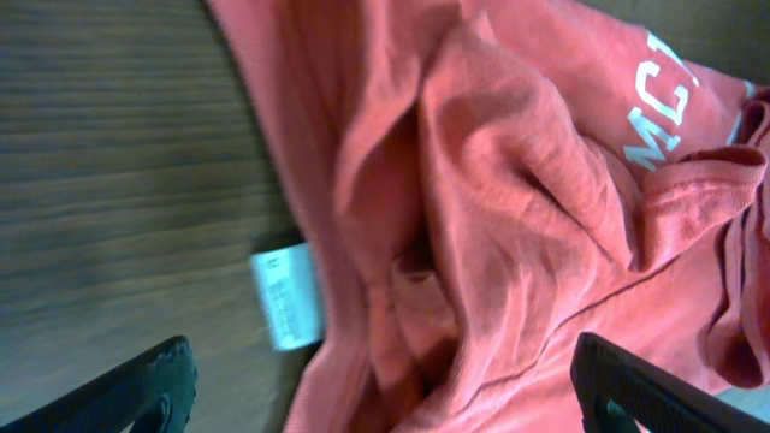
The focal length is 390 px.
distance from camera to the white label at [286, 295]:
12.9 cm
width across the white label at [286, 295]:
1.8 cm
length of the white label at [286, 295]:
3.4 cm
